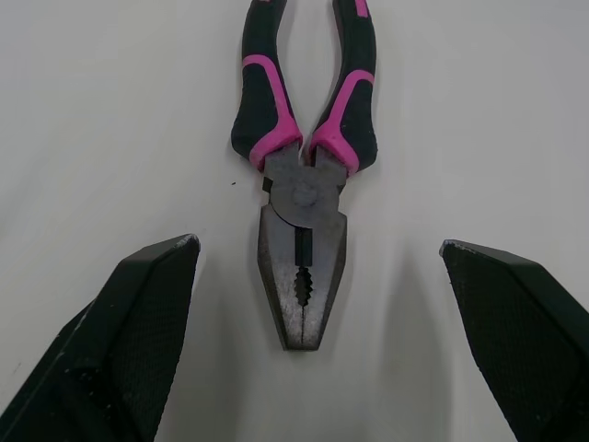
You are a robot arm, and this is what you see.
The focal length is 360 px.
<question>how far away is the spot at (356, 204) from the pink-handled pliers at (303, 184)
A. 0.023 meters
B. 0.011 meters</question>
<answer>A</answer>
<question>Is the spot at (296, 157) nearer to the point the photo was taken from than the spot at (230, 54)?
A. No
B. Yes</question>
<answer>B</answer>
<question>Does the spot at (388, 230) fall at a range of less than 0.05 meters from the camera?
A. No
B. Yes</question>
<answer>A</answer>
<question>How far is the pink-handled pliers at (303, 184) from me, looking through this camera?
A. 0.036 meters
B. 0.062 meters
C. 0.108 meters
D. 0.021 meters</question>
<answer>C</answer>
